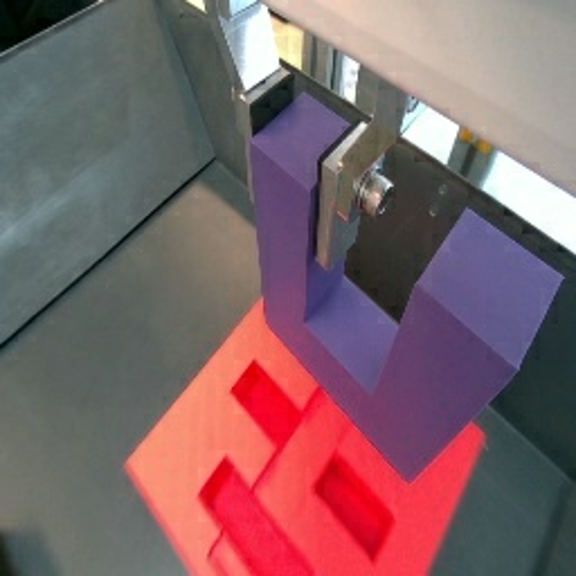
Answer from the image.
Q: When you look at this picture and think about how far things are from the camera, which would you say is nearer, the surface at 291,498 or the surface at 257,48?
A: Between the surface at 291,498 and the surface at 257,48, the one that comes first in depth is the surface at 257,48.
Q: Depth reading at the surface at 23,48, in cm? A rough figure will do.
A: In camera coordinates, the surface at 23,48 has a depth of 42 centimeters.
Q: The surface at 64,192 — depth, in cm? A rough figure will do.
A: Looking through the camera, the surface at 64,192 is about 45 centimeters away.
